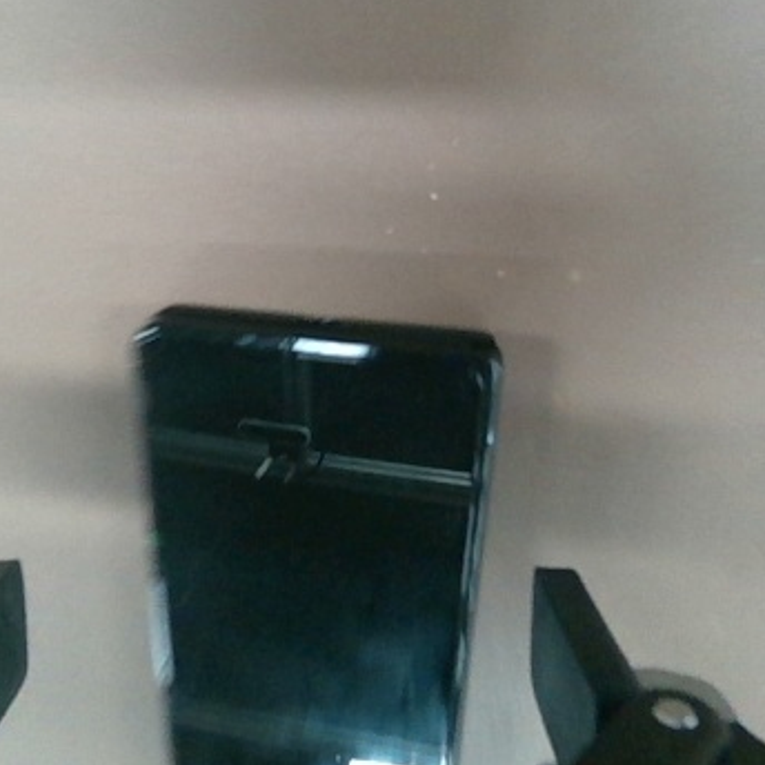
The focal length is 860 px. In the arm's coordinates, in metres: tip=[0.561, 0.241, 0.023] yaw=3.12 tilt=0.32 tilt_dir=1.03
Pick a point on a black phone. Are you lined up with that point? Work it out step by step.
Black phone: pixel (316, 563)
Spot straight below the gripper: (301, 538)
Offset right in the image ≈ 0.003 m
Offset up in the image ≈ -0.007 m
Image right, in the arm's axes = (cos(yaw), sin(yaw)) = (cos(3.12), sin(3.12)) = (-1.000, 0.022)
Image up, in the arm's axes = (-sin(yaw), cos(yaw)) = (-0.022, -1.000)
Move = offset right × image right + offset up × image up = 0.003 × (-1.000, 0.022) + (-0.007) × (-0.022, -1.000) = (-0.003, 0.007) m
Target = tip + move = (0.561, 0.241) + (-0.003, 0.007) = (0.558, 0.248) m
Distance to move = √((-0.003)² + 0.007²) = 0.008 m
Lined up (within 0.02 m)? 0.008 < 0.02, so yes
